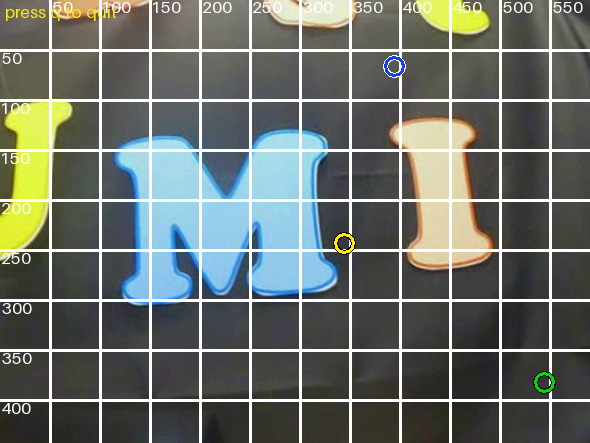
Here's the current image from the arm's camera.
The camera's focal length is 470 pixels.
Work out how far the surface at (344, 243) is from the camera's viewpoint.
Roughly 73.0 centimetres.

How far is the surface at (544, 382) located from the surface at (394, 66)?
Roughly 71.2 centimetres.

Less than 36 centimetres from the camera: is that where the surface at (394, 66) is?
No.

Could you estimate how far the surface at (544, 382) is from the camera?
Roughly 70.6 centimetres.

